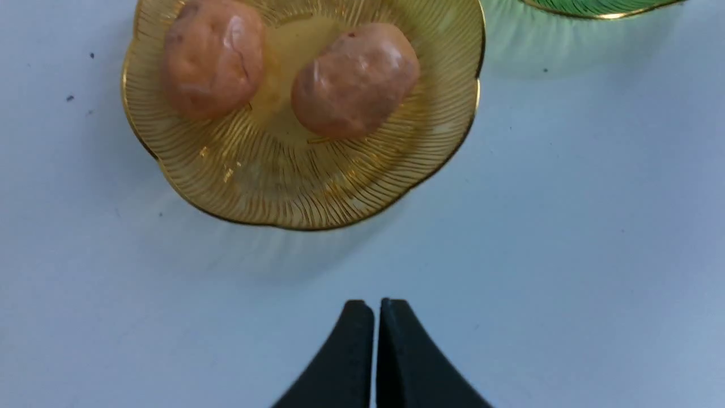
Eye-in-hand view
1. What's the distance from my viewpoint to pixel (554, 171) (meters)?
The camera is 0.366m from pixel (554, 171).
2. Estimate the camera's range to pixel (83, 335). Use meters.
I'd estimate 0.361m.
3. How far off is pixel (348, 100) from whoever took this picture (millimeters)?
Looks like 312mm.
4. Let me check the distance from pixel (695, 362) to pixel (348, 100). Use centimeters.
Around 28.9cm.
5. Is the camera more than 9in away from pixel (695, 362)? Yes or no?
Yes.
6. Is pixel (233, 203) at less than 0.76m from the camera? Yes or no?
Yes.
